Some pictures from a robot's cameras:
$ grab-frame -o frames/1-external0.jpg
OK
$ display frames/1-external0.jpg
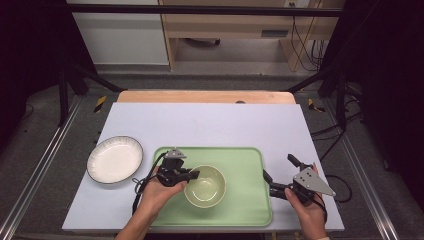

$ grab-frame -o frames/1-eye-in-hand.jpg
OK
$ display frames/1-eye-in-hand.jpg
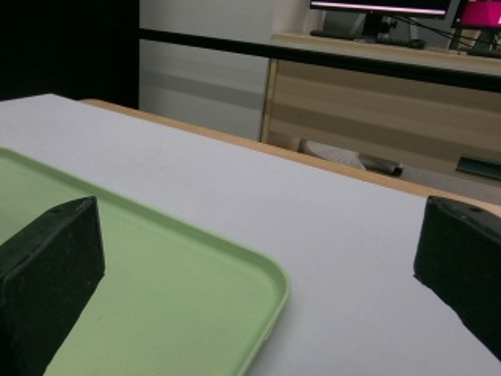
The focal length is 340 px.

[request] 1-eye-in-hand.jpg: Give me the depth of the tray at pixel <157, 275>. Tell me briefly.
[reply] 0.23m from the camera.
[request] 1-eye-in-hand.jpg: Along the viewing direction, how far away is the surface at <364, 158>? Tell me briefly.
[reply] About 1.94m from the camera.
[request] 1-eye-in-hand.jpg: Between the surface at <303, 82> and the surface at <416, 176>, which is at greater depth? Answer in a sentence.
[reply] The surface at <416, 176> is the farther one.
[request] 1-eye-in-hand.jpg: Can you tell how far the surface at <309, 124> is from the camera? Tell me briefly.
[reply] Around 1.45m.
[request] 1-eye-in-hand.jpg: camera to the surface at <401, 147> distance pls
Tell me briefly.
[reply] 1.33m or so.
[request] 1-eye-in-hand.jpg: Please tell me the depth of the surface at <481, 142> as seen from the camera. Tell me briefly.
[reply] Estimated at 1.20m.
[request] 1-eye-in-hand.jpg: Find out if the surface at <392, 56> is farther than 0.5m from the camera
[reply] Yes.
